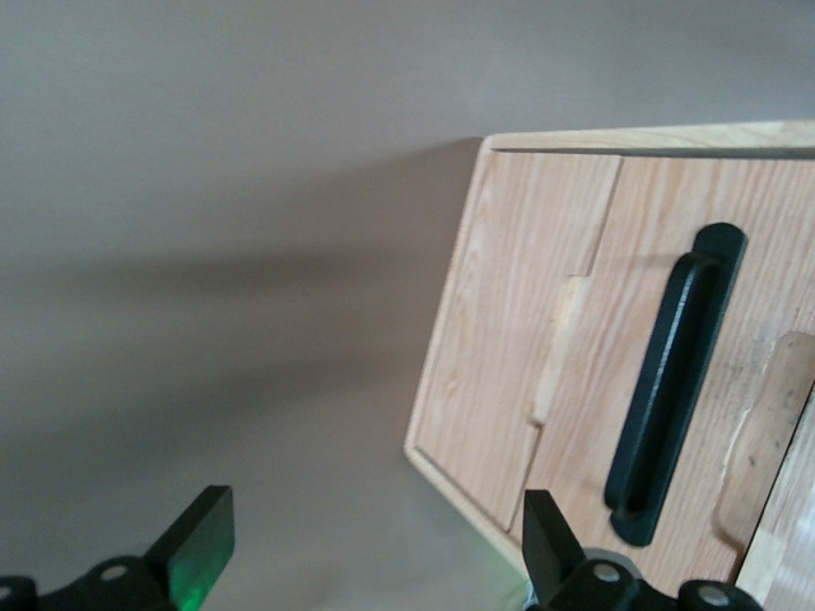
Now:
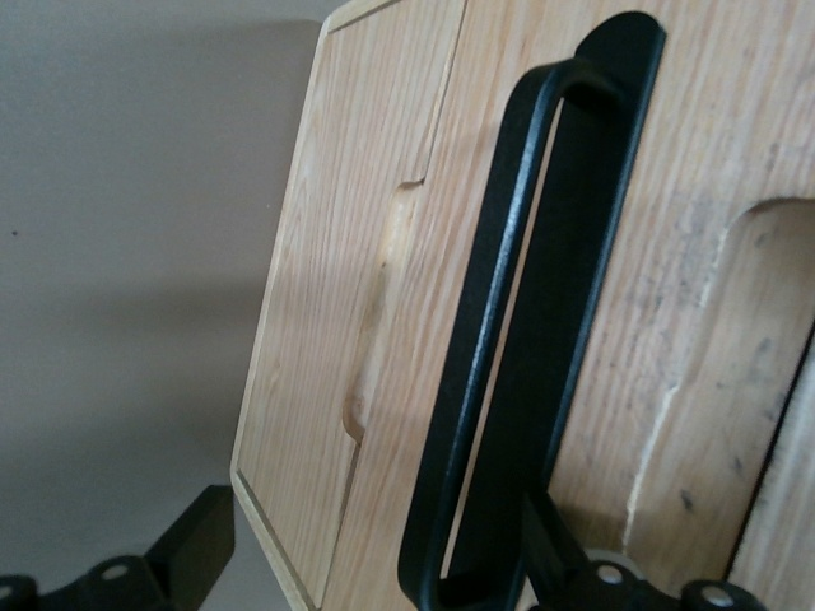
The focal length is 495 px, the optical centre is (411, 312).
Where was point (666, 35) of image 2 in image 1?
[747, 240]
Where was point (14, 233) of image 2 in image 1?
[306, 293]
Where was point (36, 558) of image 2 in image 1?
[296, 499]
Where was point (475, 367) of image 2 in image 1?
[652, 397]
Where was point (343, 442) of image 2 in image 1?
[525, 430]
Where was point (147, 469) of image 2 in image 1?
[357, 444]
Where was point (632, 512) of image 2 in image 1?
[725, 465]
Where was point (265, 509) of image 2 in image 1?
[449, 473]
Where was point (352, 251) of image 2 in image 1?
[527, 309]
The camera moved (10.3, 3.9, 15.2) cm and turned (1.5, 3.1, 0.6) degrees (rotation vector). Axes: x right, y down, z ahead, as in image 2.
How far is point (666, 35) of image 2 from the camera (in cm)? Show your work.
Same point in image 1: (747, 240)
Lens distortion: small
Corrected for the turn = (747, 240) rotated by (-1.5, -3.1, -0.6) degrees = (707, 252)
Parallax in y = 252 - 35 = 217 px
Pixels from centre = 252 - 312 = -60 px
Depth = (focal length * move down - pixels from centre * move ahead) / parallax = (495 * 3.9 - (-60) * 15.2) / 217 = (1930.5 - (-912)) / 217 = 2842.5 / 217 = 13.1 cm
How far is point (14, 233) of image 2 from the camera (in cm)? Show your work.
Same point in image 1: (306, 293)
Lens distortion: small
Corrected for the turn = (306, 293) rotated by (-1.5, -3.1, -0.6) degrees = (278, 307)
Parallax in x = 278 - 14 = 264 px
Pixels from centre = 278 - 411 = -133 px
Depth = (focal length * move right - pixels from centre * move ahead) / parallax = (495 * 10.3 - (-133) * 15.2) / 264 = (5098.5 - (-2021.6)) / 264 = 7120.1 / 264 = 27.0 cm
